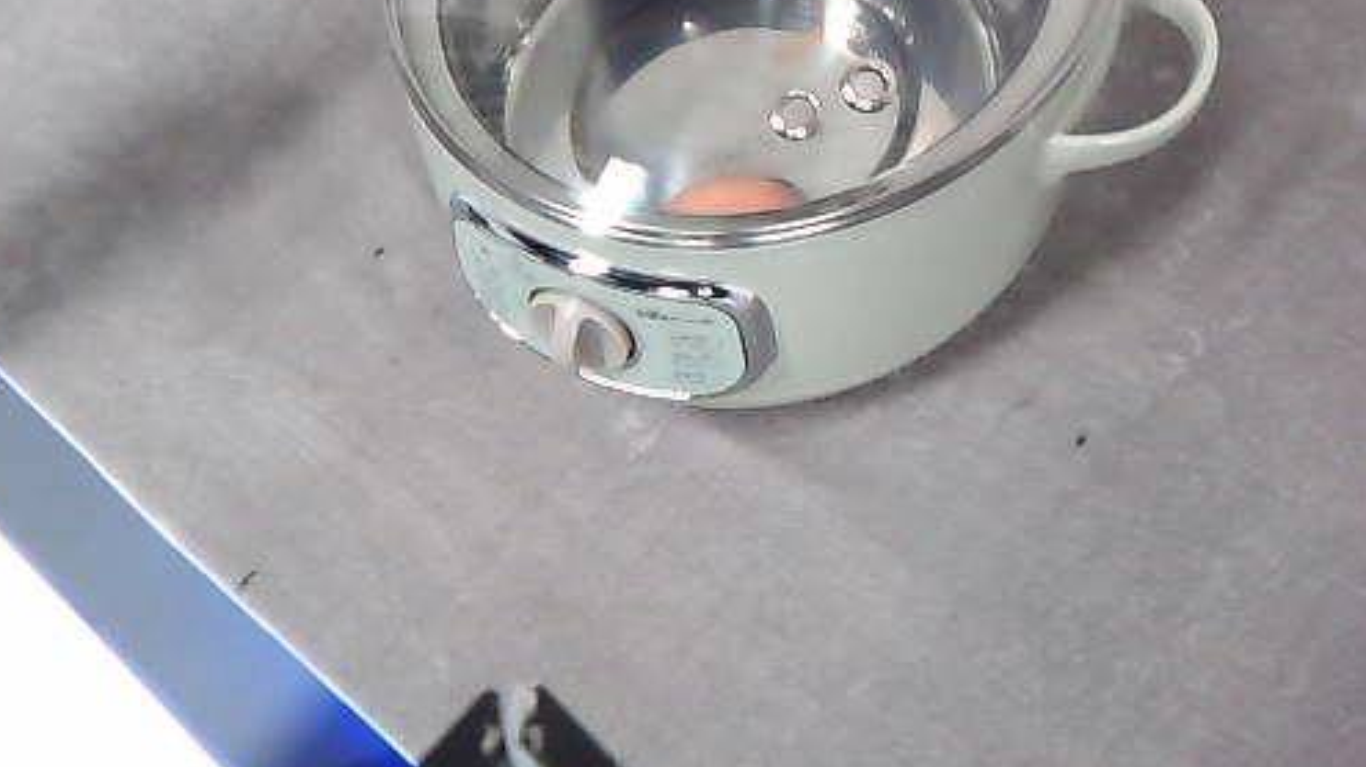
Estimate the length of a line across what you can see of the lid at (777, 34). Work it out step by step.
True size ≈ 22.5 cm
Edges: (396, 34), (1094, 34)
Apparent size = 1094 - 396 = 698 px
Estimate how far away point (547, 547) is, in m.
0.494
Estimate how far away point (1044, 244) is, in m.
0.500
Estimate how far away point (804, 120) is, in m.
0.511
